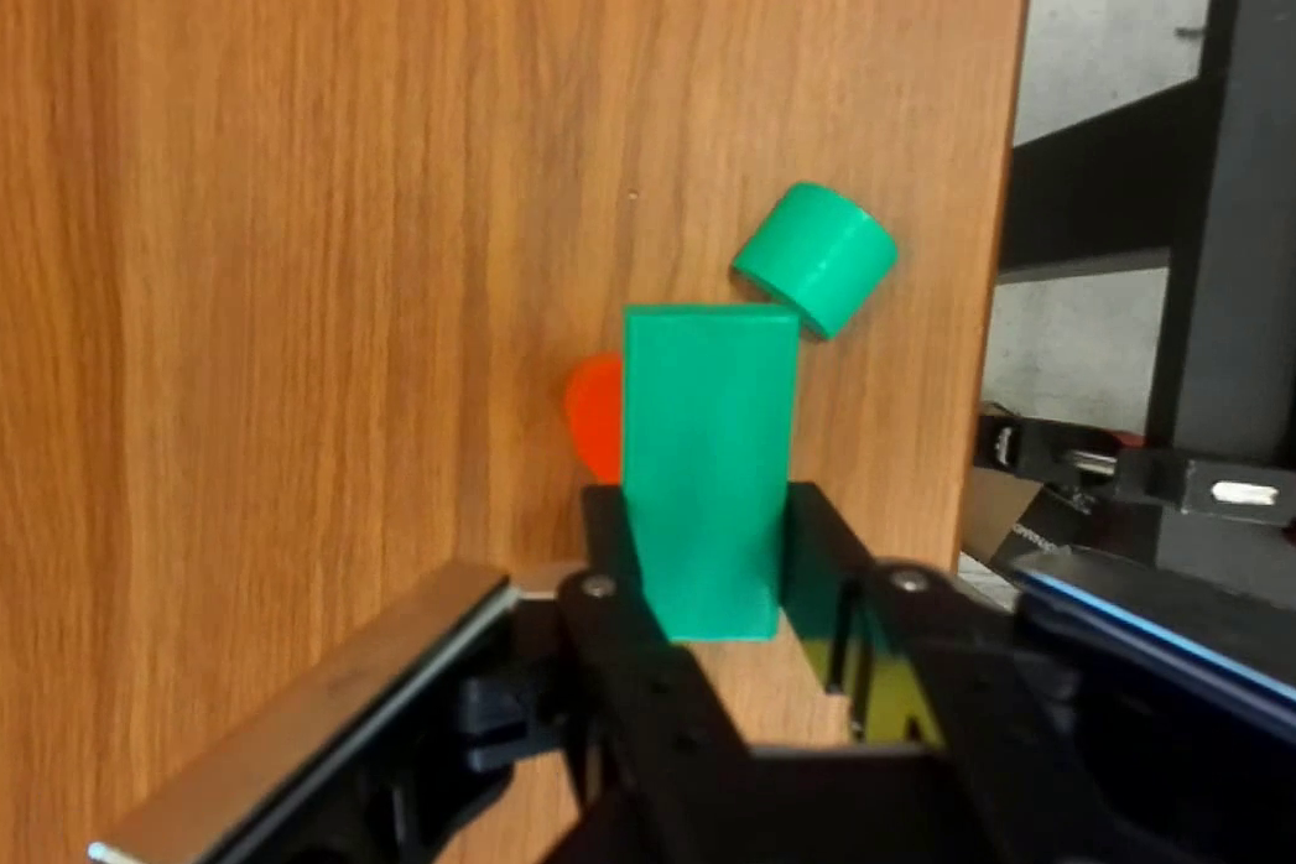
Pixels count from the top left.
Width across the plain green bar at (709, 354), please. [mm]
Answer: Somewhere near 29 millimeters.
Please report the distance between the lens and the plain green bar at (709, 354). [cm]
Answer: Looks like 15.7 centimeters.
